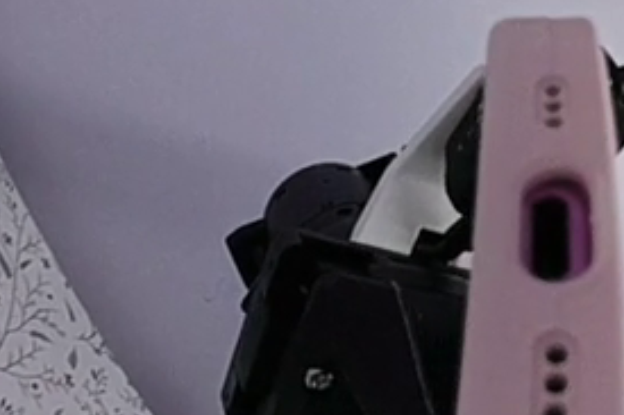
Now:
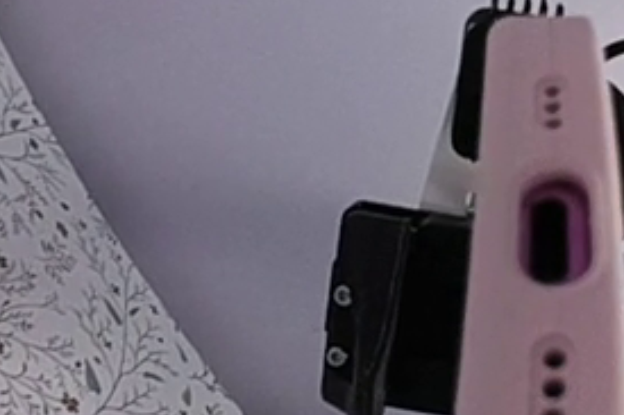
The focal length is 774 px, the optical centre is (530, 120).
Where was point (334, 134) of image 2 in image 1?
[248, 99]
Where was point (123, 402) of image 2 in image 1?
[7, 362]
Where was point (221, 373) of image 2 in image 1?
[109, 335]
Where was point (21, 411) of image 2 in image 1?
out of view
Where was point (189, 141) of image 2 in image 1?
[98, 90]
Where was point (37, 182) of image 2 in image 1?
out of view
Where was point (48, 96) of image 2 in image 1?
out of view
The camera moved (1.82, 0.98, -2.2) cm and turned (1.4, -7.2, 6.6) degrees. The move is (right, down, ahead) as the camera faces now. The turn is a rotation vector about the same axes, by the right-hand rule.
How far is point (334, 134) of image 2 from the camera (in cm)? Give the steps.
Same point in image 1: (248, 99)
Lens distortion: too large to triangulate
Estimated depth ≈ 82.4 cm
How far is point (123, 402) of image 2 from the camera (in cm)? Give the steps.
Same point in image 1: (7, 362)
Lens distortion: too large to triangulate
Estimated depth ≈ 55.6 cm
